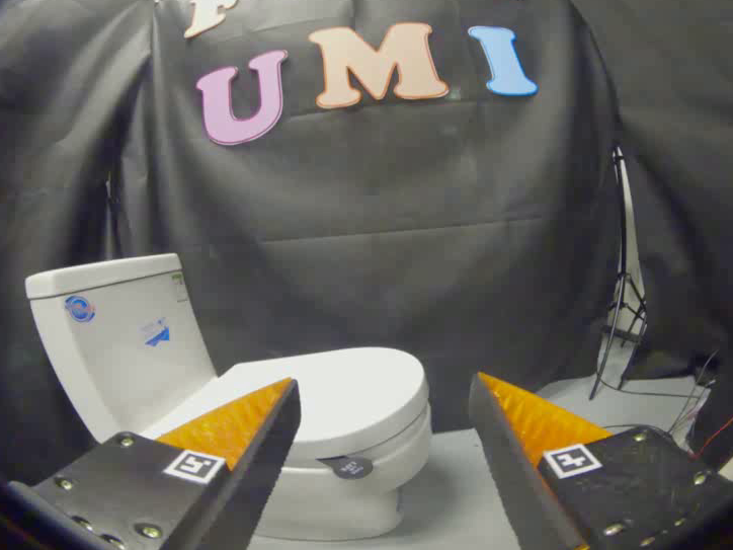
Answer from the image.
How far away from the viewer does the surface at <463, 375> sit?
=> 890 mm.
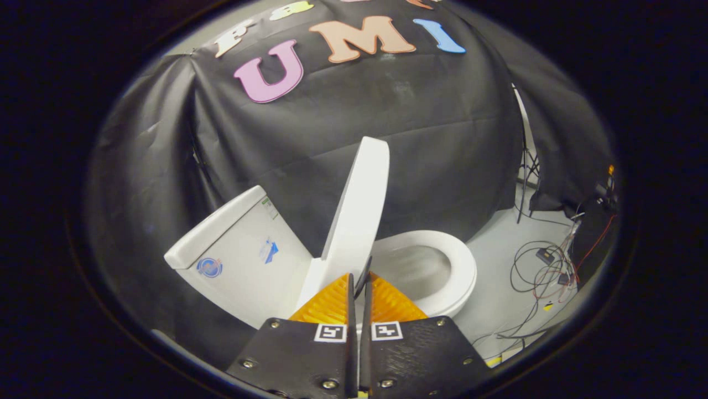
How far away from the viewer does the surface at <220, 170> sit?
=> 581 mm.
